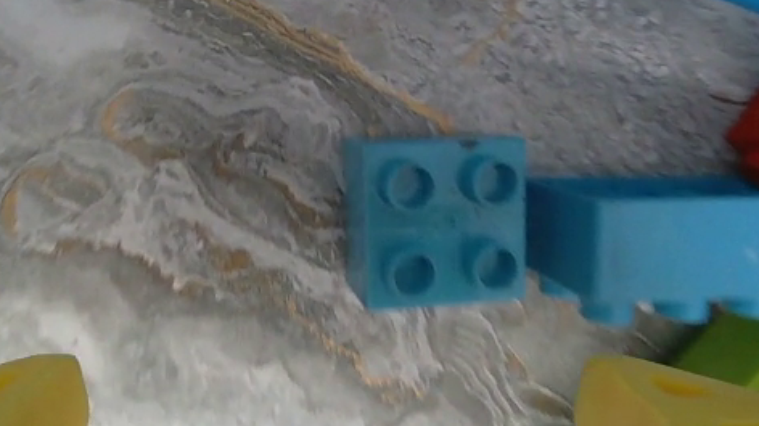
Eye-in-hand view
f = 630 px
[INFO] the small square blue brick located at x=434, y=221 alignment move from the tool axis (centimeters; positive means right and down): 1.9, -1.0
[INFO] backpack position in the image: not in the image
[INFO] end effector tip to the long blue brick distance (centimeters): 6.8
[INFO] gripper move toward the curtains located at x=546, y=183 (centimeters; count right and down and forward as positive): can't see any curtains
